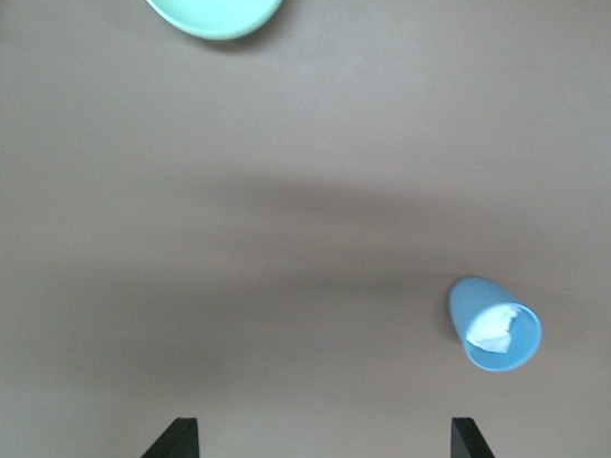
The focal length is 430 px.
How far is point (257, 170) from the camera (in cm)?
46.2
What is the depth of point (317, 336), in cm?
53.7
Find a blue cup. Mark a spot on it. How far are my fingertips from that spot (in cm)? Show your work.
Where the fingertips would meet: at (326, 426), depth ≈ 16.4 cm
Blue cup: at (506, 347), depth ≈ 47.5 cm
Forward = object depth - fingertip depth = 47.5 - 16.4 = 31.1 cm
Right of the fingertips ≈ 18.1 cm
Down from the fingertips ≈ 3.0 cm
Straight-line distance = sqrt(forward^2 + right^2 + down^2) = sqrt(31.1^2 + 18.1^2 + 3.0^2) = 36.1 cm
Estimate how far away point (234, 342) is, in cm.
53.0
